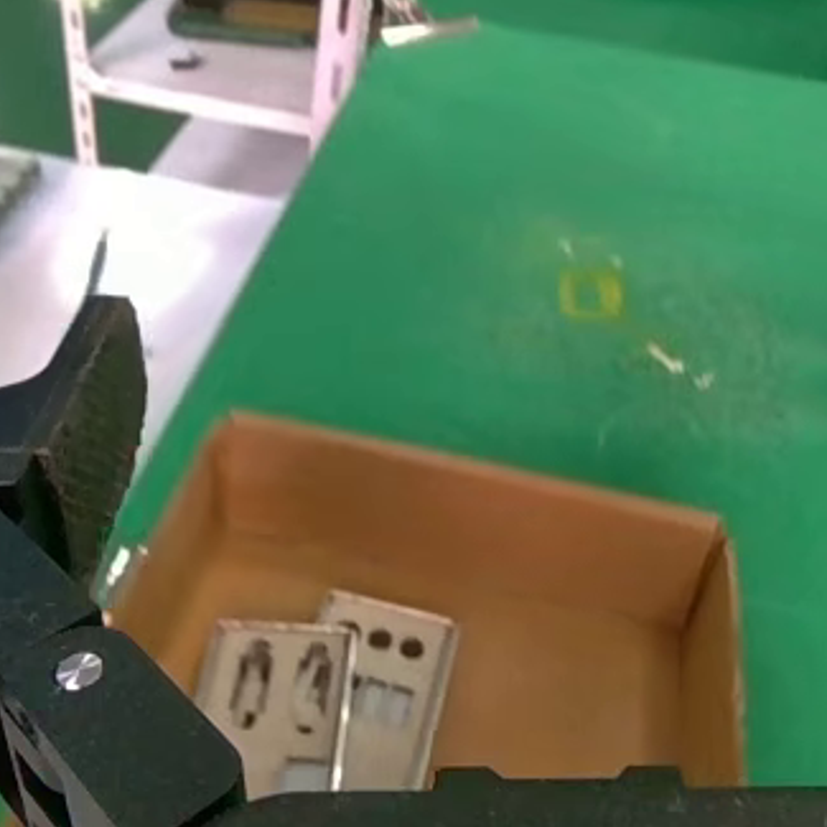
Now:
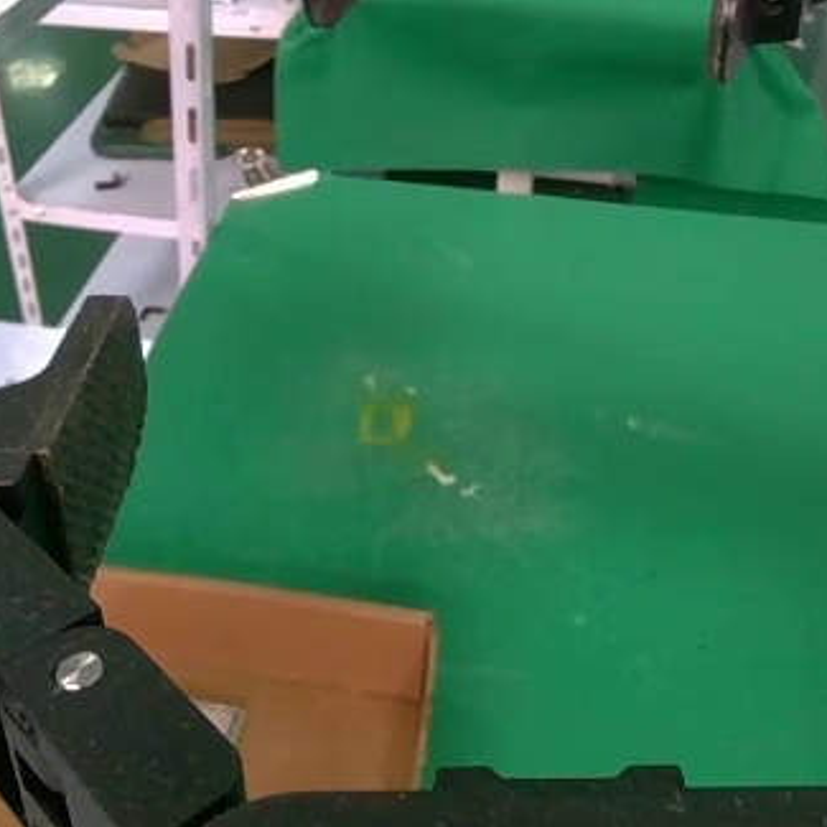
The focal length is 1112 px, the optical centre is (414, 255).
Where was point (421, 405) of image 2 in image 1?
[631, 279]
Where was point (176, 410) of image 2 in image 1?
[327, 268]
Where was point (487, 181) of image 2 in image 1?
hidden
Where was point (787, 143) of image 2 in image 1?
out of view
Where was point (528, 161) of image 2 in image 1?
hidden
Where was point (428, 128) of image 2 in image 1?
[554, 17]
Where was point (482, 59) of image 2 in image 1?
out of view
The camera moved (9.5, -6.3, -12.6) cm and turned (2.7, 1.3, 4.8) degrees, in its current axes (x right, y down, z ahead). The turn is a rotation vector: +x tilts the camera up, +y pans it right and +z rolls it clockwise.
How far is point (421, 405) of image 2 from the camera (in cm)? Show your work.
In image 1: (631, 279)
Lens distortion: small
Without the rotation = (631, 279) rotated by (-2.7, -1.3, -4.8) degrees = (609, 314)
Shift in x = 609 − 421 = 188 px
Pixels from centre = 609 − 414 = 195 px
Depth = (focal length × move right − pixels from centre × move ahead) ÷ shift = (1112 × 9.5 − 195 × (-12.6)) ÷ 188 = (10564 − (-2457)) ÷ 188 = 13021 ÷ 188 = 69.3 cm
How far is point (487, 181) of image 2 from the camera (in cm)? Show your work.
In image 1: hidden, so can't triangulate
Estimated depth ≈ 151.6 cm
